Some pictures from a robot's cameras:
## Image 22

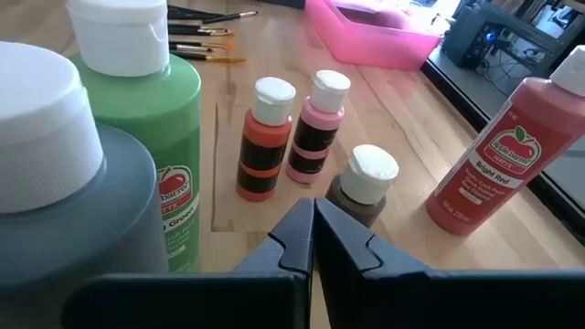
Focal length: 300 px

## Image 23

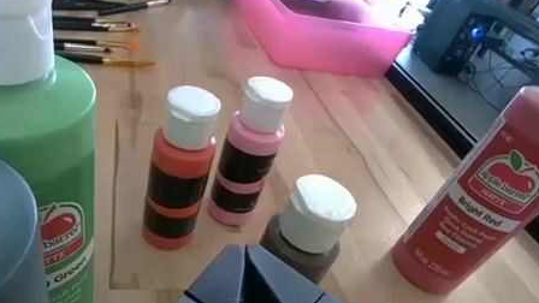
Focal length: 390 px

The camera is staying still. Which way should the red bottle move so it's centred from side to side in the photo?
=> left
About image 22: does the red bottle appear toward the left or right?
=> right
